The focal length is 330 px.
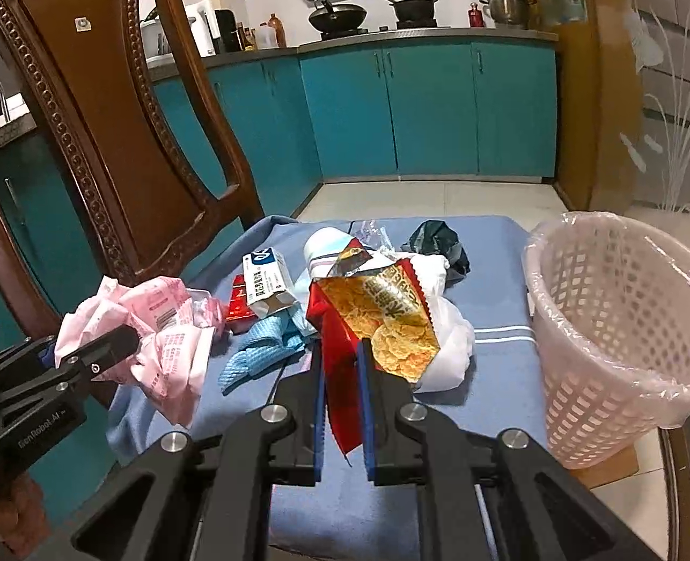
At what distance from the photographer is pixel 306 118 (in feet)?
5.007

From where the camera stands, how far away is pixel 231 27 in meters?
1.149

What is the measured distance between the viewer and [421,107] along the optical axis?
4.576 ft

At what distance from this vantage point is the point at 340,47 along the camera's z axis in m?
1.291

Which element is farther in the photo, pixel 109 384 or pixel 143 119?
pixel 143 119

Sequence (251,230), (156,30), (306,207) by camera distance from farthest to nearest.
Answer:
(306,207), (156,30), (251,230)

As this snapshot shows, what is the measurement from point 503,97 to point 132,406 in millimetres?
1677

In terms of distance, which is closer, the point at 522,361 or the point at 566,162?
the point at 522,361

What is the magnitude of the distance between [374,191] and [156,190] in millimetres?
1392

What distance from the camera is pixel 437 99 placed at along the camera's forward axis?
4.419 feet

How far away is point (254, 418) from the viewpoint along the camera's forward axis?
75 mm

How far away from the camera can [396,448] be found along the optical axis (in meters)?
0.070

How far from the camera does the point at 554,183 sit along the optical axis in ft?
4.643

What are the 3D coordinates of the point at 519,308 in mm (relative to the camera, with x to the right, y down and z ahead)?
(179, 30, 307)

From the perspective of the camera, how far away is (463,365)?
228 mm

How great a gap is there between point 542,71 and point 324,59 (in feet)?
3.447

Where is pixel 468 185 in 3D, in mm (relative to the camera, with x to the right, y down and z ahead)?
(623, -473, 1534)

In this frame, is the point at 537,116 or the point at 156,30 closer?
the point at 156,30

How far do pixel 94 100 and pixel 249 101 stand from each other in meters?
0.941

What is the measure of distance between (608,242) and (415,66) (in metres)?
1.330

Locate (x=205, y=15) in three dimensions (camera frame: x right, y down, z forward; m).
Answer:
(-0.498, -0.933, 0.810)

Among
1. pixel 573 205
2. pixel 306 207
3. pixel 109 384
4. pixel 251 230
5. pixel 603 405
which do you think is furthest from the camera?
pixel 306 207

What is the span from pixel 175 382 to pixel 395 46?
1586 millimetres
